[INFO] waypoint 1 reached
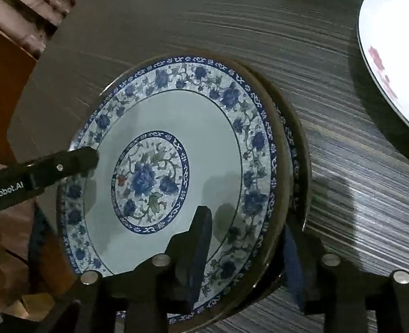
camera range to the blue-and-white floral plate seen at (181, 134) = 15cm
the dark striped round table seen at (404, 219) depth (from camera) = 10cm
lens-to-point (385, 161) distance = 11cm
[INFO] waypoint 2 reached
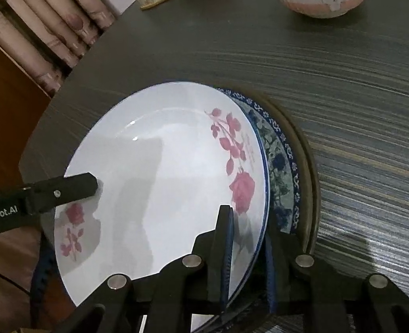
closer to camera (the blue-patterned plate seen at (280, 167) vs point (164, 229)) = the blue-patterned plate seen at (280, 167)
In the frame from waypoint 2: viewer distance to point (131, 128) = 19cm
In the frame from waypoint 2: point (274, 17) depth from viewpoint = 21cm
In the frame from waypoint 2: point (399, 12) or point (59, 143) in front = point (399, 12)
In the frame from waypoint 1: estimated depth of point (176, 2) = 21cm
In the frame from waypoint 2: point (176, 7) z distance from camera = 33cm
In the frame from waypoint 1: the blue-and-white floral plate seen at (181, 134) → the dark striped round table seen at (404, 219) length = 14cm
